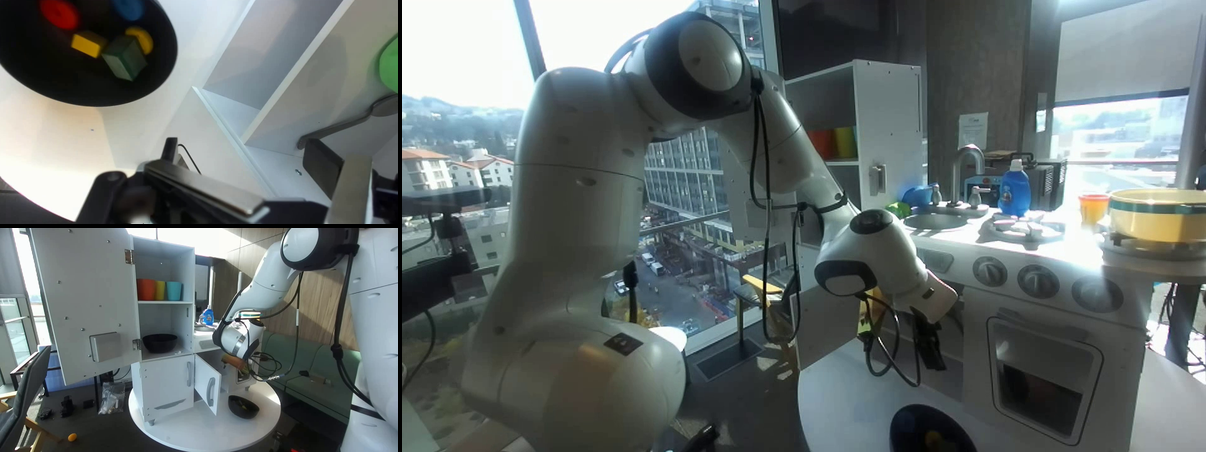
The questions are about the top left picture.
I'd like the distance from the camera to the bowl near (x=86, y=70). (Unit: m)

0.297m

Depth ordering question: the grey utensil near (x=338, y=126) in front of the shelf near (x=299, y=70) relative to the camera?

no

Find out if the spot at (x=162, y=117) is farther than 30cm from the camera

yes

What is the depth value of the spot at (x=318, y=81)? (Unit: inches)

9.0in

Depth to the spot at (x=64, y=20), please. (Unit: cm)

26.5cm

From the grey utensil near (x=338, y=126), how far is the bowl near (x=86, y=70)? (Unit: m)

0.313m

